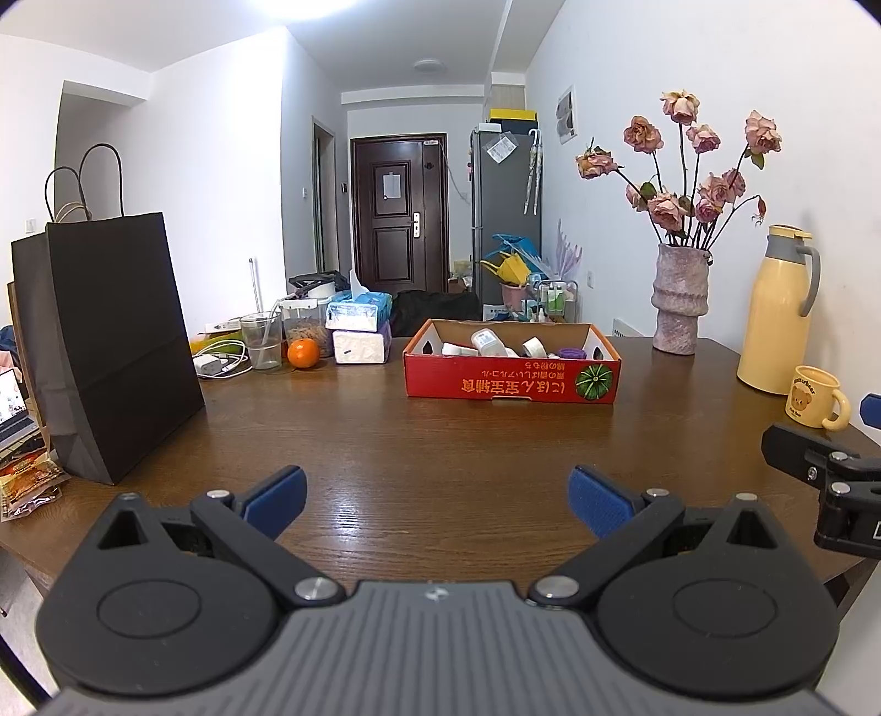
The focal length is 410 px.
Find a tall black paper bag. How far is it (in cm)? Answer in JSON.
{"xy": [110, 352], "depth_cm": 40.0}
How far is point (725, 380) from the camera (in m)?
0.663
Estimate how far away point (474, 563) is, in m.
0.319
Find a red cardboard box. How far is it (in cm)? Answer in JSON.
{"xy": [513, 380], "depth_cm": 60.8}
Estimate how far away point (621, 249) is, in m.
1.697
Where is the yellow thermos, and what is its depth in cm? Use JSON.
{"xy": [777, 318], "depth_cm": 55.9}
